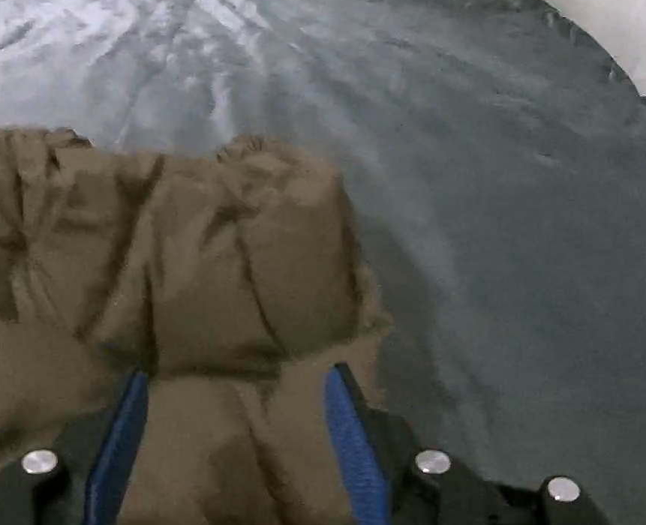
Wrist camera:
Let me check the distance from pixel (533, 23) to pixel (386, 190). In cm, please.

93.2cm

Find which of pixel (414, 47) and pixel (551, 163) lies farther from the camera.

Pixel (414, 47)

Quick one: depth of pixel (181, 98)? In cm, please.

46.0cm

